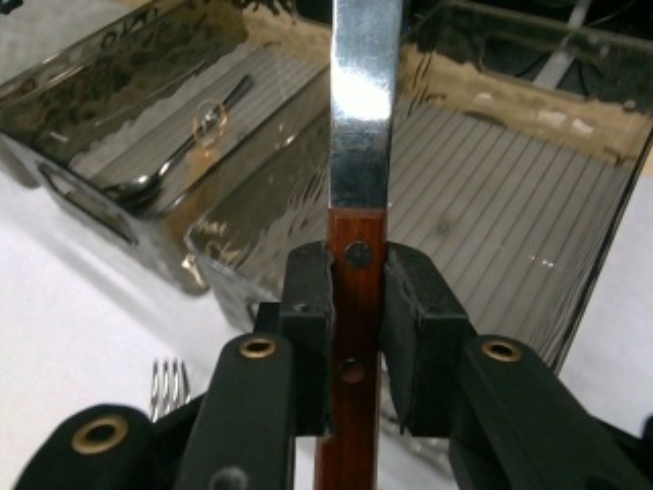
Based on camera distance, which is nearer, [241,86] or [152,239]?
[152,239]

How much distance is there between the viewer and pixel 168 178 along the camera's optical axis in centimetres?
32.9

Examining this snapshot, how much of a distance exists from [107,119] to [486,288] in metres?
0.31

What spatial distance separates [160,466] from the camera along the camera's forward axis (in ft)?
0.20

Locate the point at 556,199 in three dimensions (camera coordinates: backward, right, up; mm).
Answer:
(-295, 150, 30)

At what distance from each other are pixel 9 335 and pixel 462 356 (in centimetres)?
28.8

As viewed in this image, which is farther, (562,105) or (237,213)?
(562,105)

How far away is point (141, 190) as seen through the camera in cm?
31.7

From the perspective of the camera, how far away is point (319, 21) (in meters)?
0.39

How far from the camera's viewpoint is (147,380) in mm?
238

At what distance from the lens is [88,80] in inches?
12.71

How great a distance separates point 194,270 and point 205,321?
3.1cm

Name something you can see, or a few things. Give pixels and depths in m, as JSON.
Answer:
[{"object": "knife", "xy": [358, 205], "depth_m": 0.092}, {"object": "spoon", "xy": [172, 162], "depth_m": 0.339}]

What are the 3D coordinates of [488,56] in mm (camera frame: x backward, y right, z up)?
(-323, 117, 136)

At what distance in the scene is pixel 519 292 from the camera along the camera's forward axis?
0.26 metres

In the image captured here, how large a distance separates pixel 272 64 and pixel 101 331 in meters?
0.28

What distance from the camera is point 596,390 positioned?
0.22 meters

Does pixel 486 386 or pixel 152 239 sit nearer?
pixel 486 386
